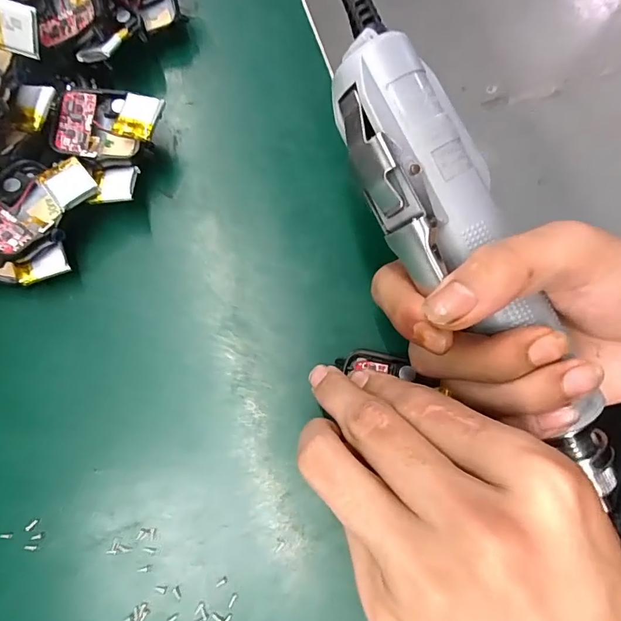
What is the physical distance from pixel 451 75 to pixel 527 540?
4.903 ft

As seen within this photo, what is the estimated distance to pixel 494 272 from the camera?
13.8cm

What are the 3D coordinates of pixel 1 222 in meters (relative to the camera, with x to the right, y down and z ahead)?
(-0.131, -0.038, 0.187)

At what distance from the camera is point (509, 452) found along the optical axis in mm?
117

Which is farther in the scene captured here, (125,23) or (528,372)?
(125,23)

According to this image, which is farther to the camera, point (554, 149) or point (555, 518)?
point (554, 149)

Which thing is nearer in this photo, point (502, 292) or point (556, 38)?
point (502, 292)

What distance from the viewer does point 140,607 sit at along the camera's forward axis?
16.6 centimetres

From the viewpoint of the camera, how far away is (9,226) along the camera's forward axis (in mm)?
187

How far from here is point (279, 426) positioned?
0.620ft

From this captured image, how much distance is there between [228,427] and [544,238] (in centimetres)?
14.0

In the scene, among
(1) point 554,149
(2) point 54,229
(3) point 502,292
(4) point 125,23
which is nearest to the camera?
(3) point 502,292

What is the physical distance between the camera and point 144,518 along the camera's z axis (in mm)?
176

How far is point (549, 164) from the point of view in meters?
1.00

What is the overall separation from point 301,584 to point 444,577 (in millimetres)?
84

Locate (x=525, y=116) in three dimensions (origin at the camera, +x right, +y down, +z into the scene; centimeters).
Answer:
(56.9, -51.1, 116.3)

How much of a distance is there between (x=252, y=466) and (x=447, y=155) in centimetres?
14.1

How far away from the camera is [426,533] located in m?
0.11

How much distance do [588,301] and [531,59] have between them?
151.2 centimetres

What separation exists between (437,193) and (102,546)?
183 mm

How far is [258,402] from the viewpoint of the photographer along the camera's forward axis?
191mm

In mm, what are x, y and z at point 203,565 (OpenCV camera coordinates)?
(-42, 99, 171)

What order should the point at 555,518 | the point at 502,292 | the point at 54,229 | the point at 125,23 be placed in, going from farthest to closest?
the point at 125,23
the point at 54,229
the point at 502,292
the point at 555,518
